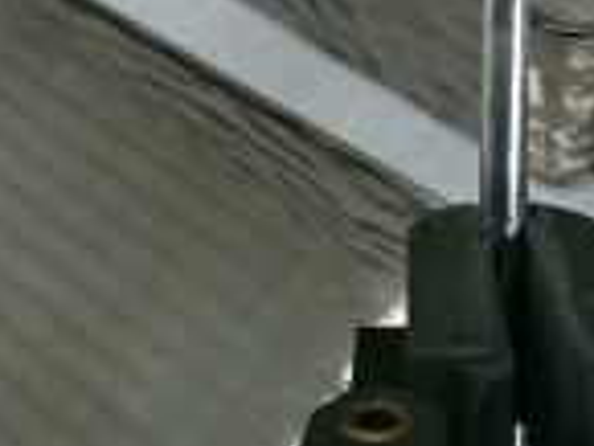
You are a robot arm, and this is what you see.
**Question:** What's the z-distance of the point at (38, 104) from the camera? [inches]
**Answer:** 11.2 in

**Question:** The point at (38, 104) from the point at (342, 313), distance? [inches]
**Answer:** 4.7 in

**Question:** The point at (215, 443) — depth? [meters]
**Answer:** 0.231 m

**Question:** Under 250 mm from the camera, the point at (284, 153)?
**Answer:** Yep

